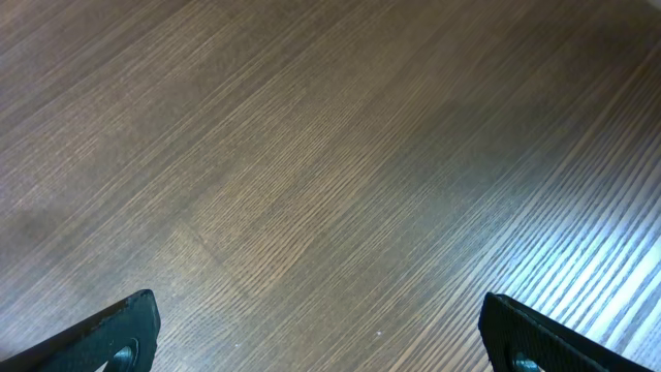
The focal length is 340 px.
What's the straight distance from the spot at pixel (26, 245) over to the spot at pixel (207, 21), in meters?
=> 0.264 meters
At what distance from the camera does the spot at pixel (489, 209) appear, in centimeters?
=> 30.8 centimeters
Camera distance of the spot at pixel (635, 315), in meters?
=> 0.294 meters
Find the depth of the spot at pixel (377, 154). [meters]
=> 0.314 meters
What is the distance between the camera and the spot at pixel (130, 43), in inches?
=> 12.9 inches
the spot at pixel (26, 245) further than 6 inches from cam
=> yes
